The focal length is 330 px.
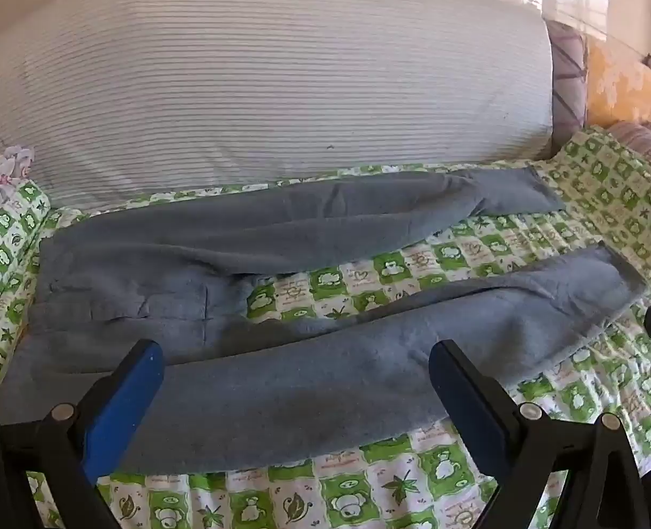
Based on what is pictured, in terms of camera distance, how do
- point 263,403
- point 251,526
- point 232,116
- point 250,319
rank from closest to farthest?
point 251,526 → point 263,403 → point 250,319 → point 232,116

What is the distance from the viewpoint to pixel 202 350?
29.9cm

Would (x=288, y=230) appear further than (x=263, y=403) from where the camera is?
Yes

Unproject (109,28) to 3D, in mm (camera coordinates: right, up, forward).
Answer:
(-336, 374, 336)

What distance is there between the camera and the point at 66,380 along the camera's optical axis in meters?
0.24

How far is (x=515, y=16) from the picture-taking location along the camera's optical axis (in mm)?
456

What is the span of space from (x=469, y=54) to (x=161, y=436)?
0.73 metres

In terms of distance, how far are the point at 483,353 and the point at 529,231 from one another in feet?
0.76

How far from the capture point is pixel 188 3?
35.5 centimetres

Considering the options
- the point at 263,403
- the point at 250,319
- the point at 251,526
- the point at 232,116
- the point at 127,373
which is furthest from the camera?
the point at 232,116

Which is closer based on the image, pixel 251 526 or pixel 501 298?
pixel 251 526

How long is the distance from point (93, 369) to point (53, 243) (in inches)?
8.78

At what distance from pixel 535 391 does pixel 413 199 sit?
0.28 m

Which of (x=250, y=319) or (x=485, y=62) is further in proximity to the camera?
(x=485, y=62)

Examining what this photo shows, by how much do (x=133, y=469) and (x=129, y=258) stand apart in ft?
0.81

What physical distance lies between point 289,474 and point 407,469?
0.09 meters

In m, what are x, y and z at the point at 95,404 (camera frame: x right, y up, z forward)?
(-0.059, -0.038, 0.065)

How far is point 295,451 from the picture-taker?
0.22m

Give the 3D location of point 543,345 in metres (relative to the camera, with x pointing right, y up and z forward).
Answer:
(0.218, -0.082, 0.268)

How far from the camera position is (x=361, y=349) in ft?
0.91

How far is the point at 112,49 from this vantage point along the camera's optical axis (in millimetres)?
354

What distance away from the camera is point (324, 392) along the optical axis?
0.26 metres

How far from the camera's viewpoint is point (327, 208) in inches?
16.34
